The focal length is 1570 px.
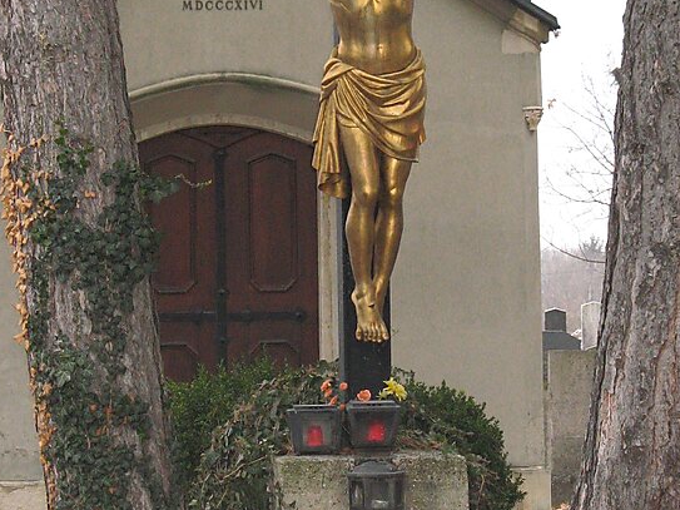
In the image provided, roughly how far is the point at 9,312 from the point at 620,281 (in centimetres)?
522

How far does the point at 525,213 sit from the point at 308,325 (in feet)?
6.42

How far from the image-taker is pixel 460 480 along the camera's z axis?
282 inches

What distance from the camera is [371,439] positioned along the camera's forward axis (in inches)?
277

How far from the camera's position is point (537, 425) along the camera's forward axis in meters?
11.7

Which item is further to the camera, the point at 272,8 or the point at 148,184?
the point at 272,8

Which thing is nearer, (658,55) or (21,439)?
(658,55)

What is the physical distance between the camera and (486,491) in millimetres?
8541

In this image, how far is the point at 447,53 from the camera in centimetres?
1190

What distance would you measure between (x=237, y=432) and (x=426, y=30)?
477cm

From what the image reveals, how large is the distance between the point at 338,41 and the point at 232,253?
5402 mm

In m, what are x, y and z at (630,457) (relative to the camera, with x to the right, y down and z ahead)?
(1.45, 1.01, 7.86)

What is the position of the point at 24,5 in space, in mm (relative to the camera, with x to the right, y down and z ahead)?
(-1585, -1252, 7851)

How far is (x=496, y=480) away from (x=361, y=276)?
2081mm

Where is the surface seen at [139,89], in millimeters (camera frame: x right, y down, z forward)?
(-1499, -1236, 11713)

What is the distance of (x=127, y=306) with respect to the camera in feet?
25.5

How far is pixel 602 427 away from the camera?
801 cm

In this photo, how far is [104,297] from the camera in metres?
7.71

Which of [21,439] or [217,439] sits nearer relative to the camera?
[217,439]

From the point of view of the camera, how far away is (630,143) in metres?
7.93

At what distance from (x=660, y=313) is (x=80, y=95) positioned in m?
3.07
